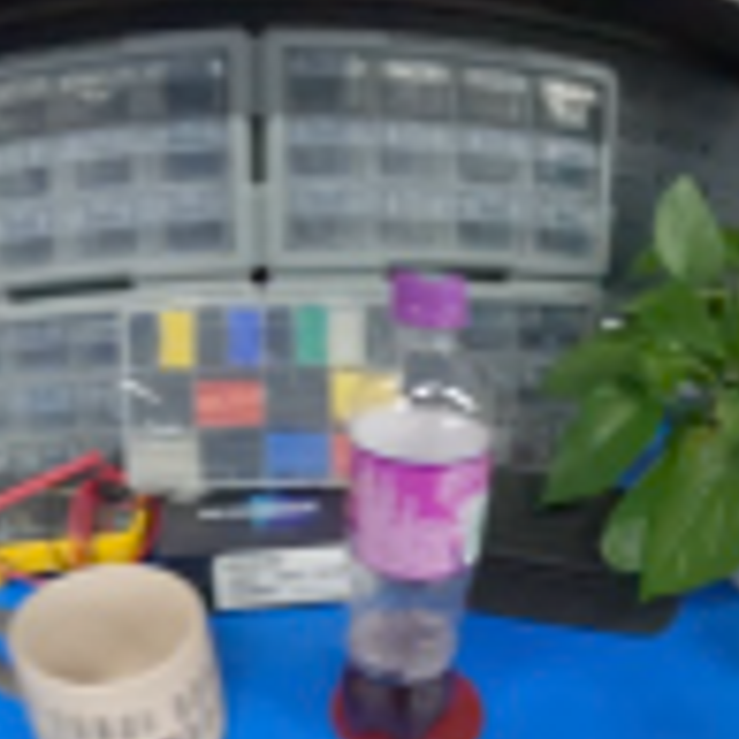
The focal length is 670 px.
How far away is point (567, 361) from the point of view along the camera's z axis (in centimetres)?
46.0

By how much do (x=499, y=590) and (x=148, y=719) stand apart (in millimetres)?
244

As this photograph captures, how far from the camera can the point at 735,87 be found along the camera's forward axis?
0.65 m

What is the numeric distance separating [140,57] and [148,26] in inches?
6.61

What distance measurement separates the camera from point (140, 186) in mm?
445

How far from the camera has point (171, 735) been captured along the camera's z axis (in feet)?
0.84

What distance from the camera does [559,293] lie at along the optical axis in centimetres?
53.0

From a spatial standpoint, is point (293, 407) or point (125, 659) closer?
point (125, 659)

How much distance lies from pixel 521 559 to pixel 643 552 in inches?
3.34

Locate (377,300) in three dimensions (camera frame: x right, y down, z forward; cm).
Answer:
(0.6, -4.9, 46.9)

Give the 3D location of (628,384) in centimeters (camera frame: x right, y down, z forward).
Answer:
(16.4, 0.4, 40.0)

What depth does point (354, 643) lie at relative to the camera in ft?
0.98

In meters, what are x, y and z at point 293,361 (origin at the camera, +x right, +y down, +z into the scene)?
(-0.052, -0.006, 0.458)

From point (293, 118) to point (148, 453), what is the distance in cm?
25.8

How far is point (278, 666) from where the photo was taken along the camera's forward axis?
1.216 ft

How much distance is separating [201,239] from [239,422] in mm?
135

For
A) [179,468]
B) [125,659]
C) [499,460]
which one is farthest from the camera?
[499,460]

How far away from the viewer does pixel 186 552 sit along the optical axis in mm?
398

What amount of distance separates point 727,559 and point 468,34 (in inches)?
20.53

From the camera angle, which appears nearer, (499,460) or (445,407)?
(445,407)

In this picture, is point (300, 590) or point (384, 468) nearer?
point (384, 468)

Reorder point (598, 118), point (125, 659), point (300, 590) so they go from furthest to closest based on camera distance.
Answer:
1. point (598, 118)
2. point (300, 590)
3. point (125, 659)

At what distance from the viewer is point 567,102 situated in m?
0.48
